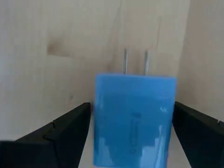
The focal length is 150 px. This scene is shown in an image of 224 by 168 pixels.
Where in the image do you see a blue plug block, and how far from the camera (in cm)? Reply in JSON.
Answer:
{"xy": [134, 118], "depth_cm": 9.0}

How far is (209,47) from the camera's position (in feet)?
0.335

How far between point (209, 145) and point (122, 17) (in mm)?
90

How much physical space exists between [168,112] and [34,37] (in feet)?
0.340

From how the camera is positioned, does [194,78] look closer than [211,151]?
No

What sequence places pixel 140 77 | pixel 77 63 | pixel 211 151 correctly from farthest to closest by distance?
pixel 77 63 → pixel 140 77 → pixel 211 151

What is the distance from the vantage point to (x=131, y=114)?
3.55 inches

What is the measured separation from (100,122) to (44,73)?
5.6cm

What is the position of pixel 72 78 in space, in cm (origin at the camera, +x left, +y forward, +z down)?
(2.8, 11.0, -0.4)

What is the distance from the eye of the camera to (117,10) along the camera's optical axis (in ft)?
0.339

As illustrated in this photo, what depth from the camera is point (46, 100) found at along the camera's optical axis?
114 mm

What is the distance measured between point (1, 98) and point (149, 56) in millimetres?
113

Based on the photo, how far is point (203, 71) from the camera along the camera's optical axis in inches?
4.09

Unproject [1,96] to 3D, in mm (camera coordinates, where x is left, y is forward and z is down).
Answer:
(82, 115, 10)

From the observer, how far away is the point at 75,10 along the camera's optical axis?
0.105 meters

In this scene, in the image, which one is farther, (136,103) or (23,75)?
(23,75)

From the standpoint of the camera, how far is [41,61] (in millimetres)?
110

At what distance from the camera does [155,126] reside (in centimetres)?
9.0
